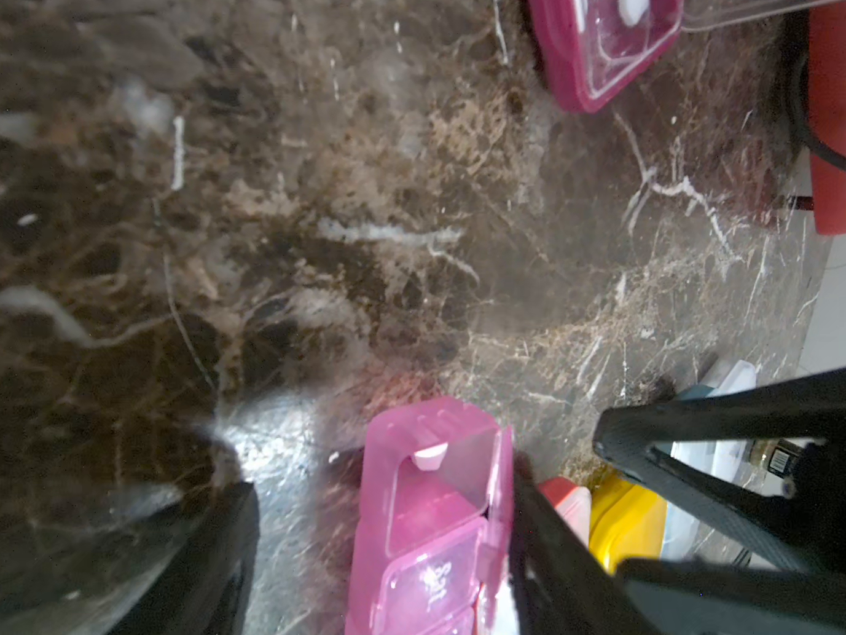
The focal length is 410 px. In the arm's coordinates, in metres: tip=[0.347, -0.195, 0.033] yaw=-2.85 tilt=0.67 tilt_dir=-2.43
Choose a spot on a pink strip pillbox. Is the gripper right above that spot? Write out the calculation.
Pink strip pillbox: at (428, 516)
Going straight down, the gripper lands at: (363, 488)
Gap right in the picture ≈ 0.016 m
Gap up in the picture ≈ -0.011 m
Picture right, in the arm's axes = (cos(yaw), sin(yaw)) = (cos(-2.85), sin(-2.85)) = (-0.958, -0.287)
Picture up, in the arm's axes = (-sin(yaw), cos(yaw)) = (0.287, -0.958)
Move = gap right × picture right + gap up × picture up = 0.016 × (-0.958, -0.287) + (-0.011) × (0.287, -0.958) = (-0.018, 0.006) m
New position = tip + move = (0.347, -0.195) + (-0.018, 0.006) = (0.329, -0.189) m
Length of the move = √((-0.018)² + 0.006²) = 0.019 m
Lined up (within 0.02 m)? 0.019 < 0.02, so yes
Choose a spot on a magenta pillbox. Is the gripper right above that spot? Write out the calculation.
Magenta pillbox: at (609, 0)
Going straight down, the gripper lands at: (363, 488)
Gap right in the picture ≈ 0.098 m
Gap up in the picture ≈ 0.122 m
Picture right, in the arm's axes = (cos(yaw), sin(yaw)) = (cos(-2.85), sin(-2.85)) = (-0.958, -0.287)
Picture up, in the arm's axes = (-sin(yaw), cos(yaw)) = (0.287, -0.958)
Move = gap right × picture right + gap up × picture up = 0.098 × (-0.958, -0.287) + 0.122 × (0.287, -0.958) = (-0.059, -0.145) m
New position = tip + move = (0.347, -0.195) + (-0.059, -0.145) = (0.288, -0.340) m
Length of the move = √((-0.059)² + (-0.145)²) = 0.157 m
Lined up (within 0.02 m)? 0.157 ≥ 0.02, so no
